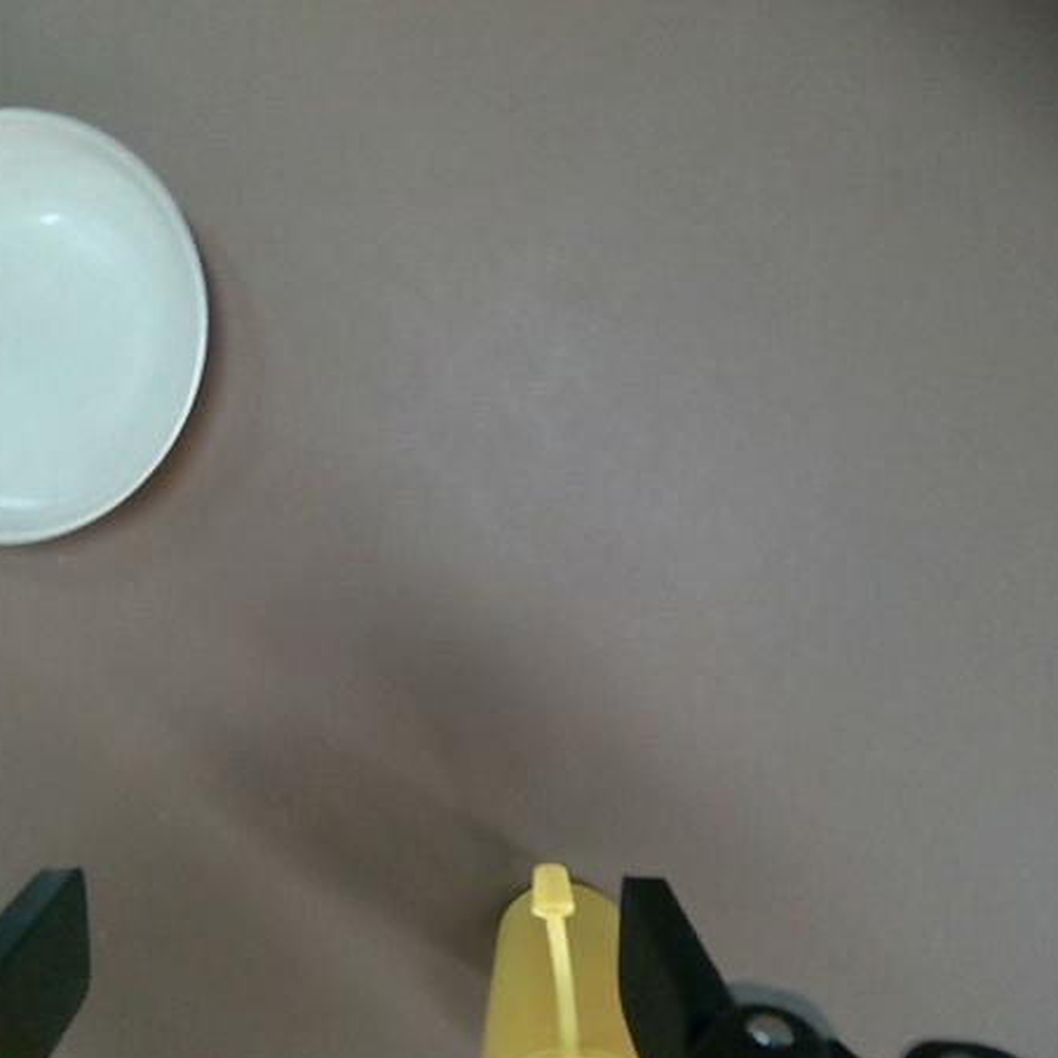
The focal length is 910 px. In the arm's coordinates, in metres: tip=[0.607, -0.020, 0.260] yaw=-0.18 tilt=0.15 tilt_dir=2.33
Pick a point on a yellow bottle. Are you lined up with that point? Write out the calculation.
Yellow bottle: pixel (559, 1049)
Spot straight below the gripper: (460, 677)
Gap right in the image ≈ 0.039 m
Gap up in the image ≈ -0.082 m
Image right, in the arm's axes = (cos(yaw), sin(yaw)) = (cos(-0.18), sin(-0.18)) = (0.984, -0.179)
Image up, in the arm's axes = (-sin(yaw), cos(yaw)) = (0.179, 0.984)
Move = gap right × image right + gap up × image up = 0.039 × (0.984, -0.179) + (-0.082) × (0.179, 0.984) = (0.024, -0.088) m
New position = tip + move = (0.607, -0.020) + (0.024, -0.088) = (0.631, -0.108) m
Distance to move = √(0.024² + (-0.088)²) = 0.091 m
Lined up (within 0.02 m)? 0.091 ≥ 0.02, so no
